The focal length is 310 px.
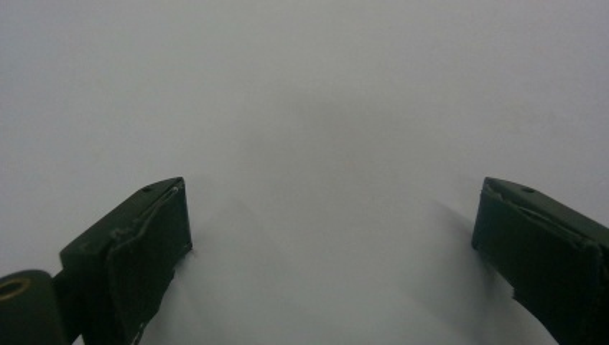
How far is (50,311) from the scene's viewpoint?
0.167ft

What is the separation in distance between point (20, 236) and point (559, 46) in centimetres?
24.4

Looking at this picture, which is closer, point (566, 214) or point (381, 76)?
point (566, 214)

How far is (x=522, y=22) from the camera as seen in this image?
0.528ft

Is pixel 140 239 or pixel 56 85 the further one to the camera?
pixel 56 85

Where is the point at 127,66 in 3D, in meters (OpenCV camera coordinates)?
(-0.084, -0.051, 0.147)

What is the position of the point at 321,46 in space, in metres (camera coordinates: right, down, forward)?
(0.009, -0.062, 0.151)

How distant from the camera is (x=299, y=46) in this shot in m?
0.152

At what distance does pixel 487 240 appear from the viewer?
0.084m

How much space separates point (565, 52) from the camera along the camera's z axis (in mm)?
148

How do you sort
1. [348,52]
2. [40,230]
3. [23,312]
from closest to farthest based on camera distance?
[23,312] < [40,230] < [348,52]

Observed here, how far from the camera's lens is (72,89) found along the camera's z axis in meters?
0.141

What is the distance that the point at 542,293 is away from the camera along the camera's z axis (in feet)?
0.221

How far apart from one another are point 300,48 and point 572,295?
135 mm

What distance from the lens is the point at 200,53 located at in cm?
15.1

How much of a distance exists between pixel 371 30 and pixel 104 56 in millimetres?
133

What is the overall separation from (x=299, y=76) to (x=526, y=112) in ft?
0.325

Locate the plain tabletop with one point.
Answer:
[309, 108]
